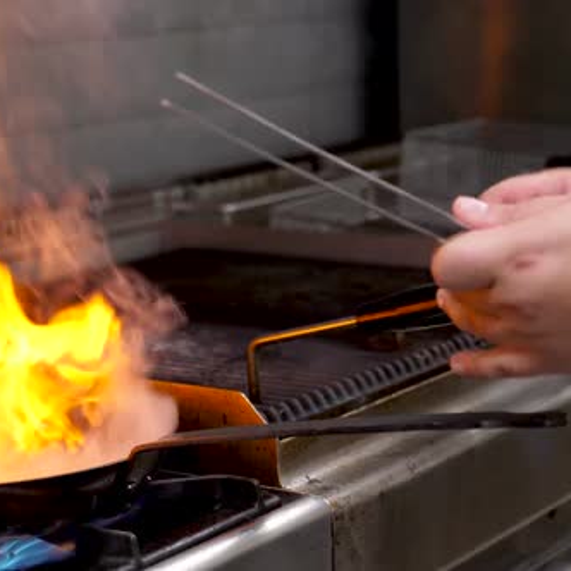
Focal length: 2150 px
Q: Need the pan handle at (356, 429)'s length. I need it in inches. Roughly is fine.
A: ~10 in
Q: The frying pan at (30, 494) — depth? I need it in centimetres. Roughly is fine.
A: ~119 cm
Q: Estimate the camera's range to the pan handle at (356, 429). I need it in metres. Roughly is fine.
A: ~1.22 m
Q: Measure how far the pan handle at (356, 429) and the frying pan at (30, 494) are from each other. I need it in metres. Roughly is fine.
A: ~0.19 m
